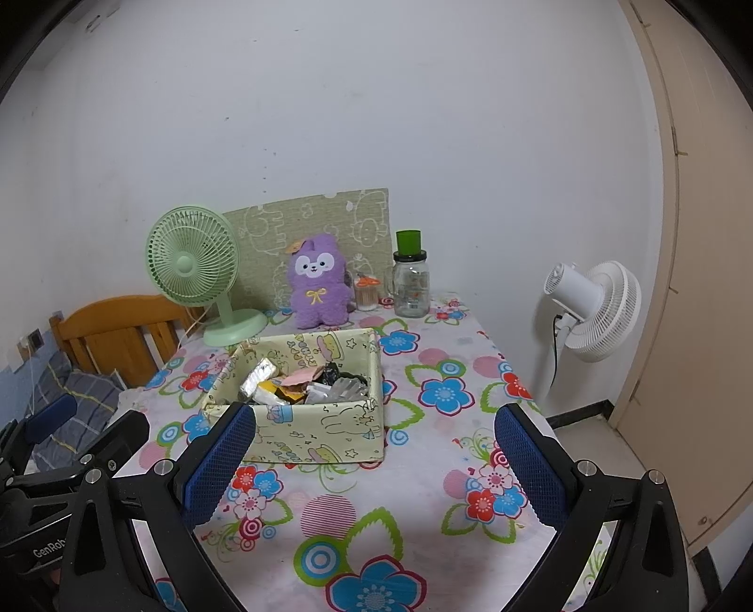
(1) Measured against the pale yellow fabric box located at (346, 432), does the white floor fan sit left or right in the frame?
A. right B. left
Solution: A
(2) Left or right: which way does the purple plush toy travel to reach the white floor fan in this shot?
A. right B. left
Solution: A
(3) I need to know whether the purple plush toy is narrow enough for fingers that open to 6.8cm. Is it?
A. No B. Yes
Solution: A
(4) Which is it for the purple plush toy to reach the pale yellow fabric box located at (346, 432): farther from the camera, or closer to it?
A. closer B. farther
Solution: A
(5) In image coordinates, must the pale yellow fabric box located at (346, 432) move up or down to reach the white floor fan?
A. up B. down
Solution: A
